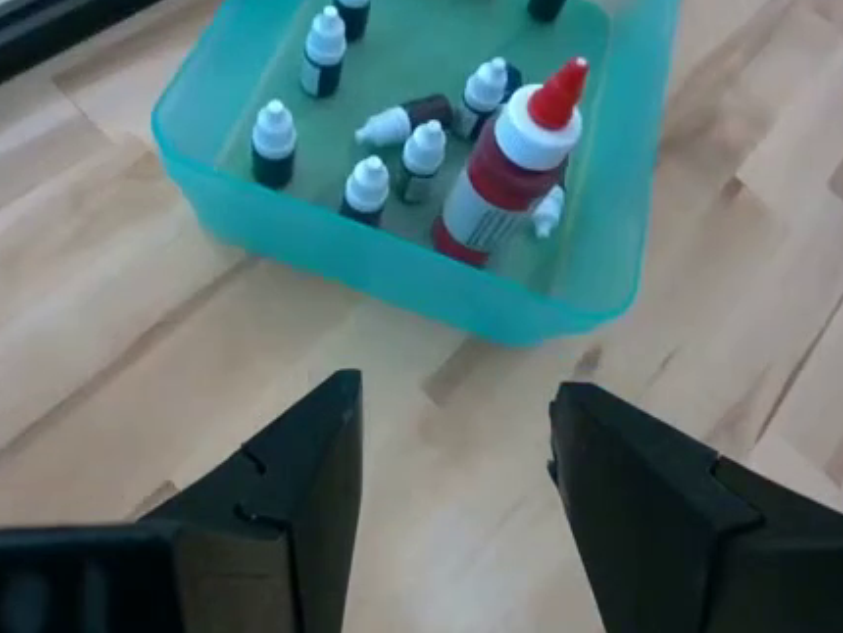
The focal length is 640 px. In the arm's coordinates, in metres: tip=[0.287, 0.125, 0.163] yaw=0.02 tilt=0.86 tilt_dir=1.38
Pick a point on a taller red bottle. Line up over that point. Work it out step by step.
Taller red bottle: pixel (498, 183)
Where the gripper would land: (341, 524)
Gap right in the image ≈ 0.041 m
Gap up in the image ≈ 0.110 m
Image right, in the arm's axes = (cos(yaw), sin(yaw)) = (cos(0.02), sin(0.02)) = (1.000, 0.020)
Image up, in the arm's axes = (-sin(yaw), cos(yaw)) = (-0.020, 1.000)
Move = gap right × image right + gap up × image up = 0.041 × (1.000, 0.020) + 0.110 × (-0.020, 1.000) = (0.039, 0.111) m
New position = tip + move = (0.287, 0.125) + (0.039, 0.111) = (0.326, 0.236) m
Length of the move = √(0.039² + 0.111²) = 0.118 m
Lined up already (within 0.02 m)? 0.118 ≥ 0.02, so no
